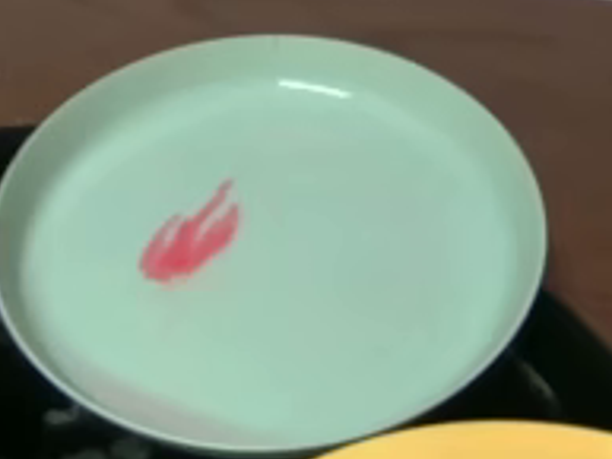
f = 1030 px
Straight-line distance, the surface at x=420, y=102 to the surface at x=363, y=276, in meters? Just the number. 0.081
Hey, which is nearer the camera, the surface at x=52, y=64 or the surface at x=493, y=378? surface at x=493, y=378
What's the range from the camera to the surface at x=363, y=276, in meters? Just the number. 0.351
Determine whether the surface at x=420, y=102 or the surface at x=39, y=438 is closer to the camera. surface at x=39, y=438
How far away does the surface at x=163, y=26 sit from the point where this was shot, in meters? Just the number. 0.527
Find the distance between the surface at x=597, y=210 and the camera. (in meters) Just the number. 0.429
